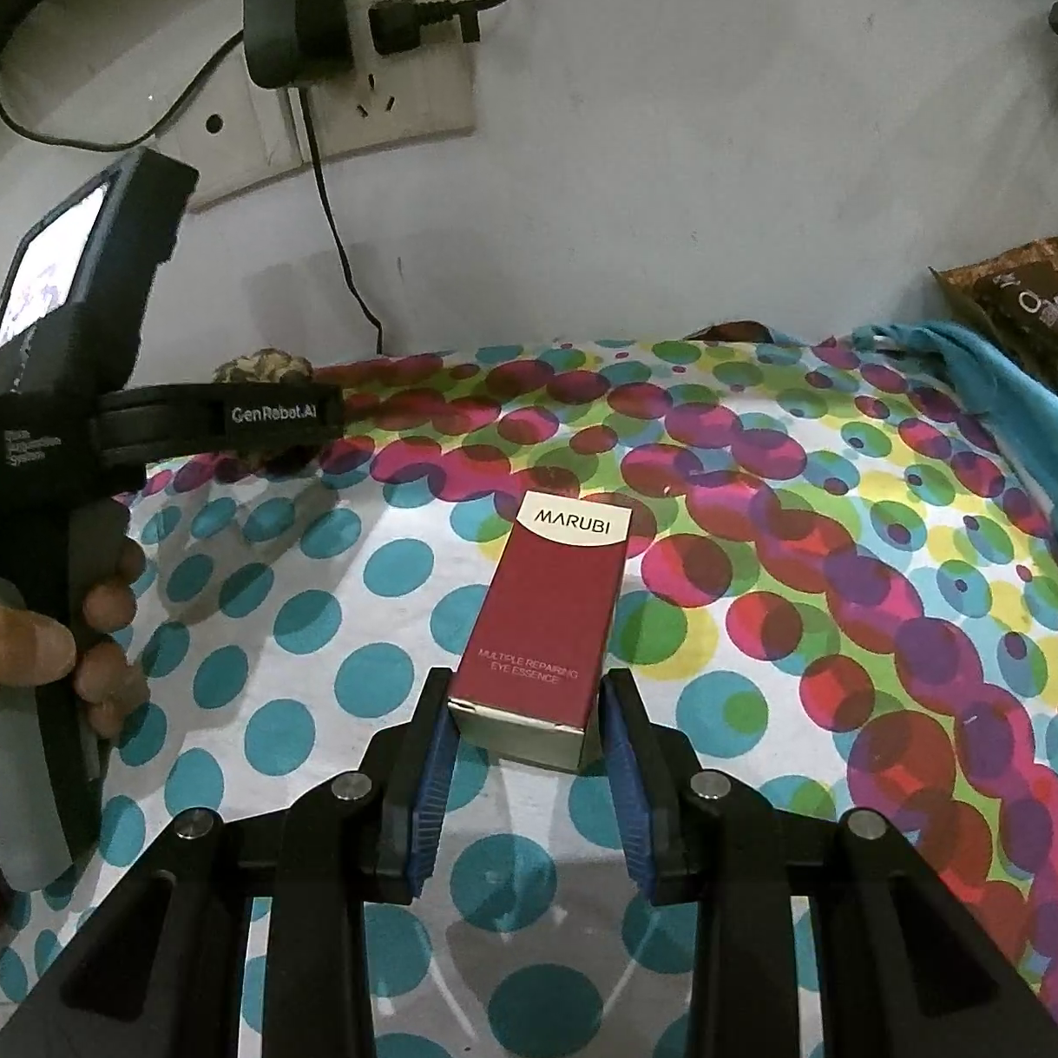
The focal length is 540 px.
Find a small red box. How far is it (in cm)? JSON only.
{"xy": [522, 696], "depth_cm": 10.3}
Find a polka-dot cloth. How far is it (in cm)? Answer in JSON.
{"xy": [856, 610], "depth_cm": 14.1}
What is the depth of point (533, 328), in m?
0.27
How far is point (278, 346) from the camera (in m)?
0.28
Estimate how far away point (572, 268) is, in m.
0.24
